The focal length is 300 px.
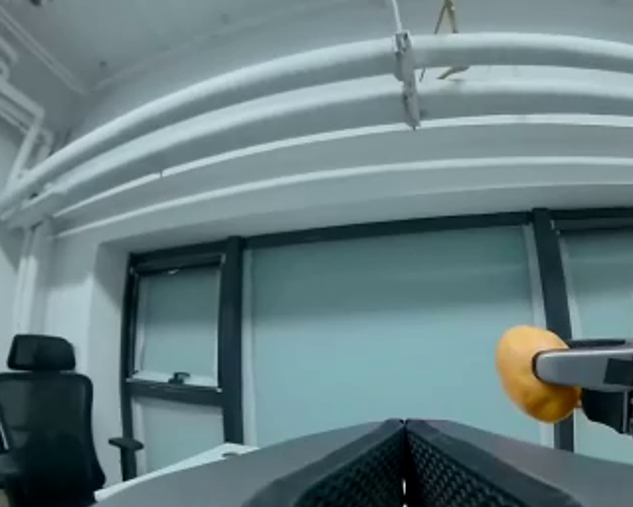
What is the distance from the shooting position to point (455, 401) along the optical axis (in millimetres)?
1222

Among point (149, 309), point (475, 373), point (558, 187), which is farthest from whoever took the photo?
point (149, 309)

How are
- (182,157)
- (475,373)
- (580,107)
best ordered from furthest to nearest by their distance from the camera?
(182,157)
(475,373)
(580,107)

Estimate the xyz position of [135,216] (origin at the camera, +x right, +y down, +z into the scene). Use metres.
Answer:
(-1.152, -0.235, 1.867)

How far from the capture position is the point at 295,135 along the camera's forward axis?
48.40 inches

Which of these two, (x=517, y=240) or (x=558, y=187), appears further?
(x=517, y=240)

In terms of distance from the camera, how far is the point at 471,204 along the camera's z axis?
1268mm

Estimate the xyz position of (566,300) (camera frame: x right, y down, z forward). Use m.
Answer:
(1.163, 0.213, 1.071)

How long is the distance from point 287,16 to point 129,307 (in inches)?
88.16

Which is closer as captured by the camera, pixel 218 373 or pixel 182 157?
pixel 182 157

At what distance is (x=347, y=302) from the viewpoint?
1564 mm

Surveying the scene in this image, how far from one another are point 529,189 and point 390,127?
2.185 feet

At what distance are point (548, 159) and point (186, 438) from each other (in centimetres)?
256.6

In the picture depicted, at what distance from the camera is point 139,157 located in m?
1.42

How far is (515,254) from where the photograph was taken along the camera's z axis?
1.29m

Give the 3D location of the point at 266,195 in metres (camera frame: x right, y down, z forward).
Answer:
(-0.252, -0.286, 1.506)

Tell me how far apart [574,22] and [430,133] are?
1.37 meters

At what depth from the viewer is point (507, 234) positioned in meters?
1.33

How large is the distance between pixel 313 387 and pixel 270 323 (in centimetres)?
43.1

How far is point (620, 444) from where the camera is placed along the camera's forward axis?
2.589ft

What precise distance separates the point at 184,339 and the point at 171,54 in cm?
210.6

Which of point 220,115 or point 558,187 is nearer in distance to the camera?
point 558,187

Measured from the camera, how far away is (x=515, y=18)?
1265 mm
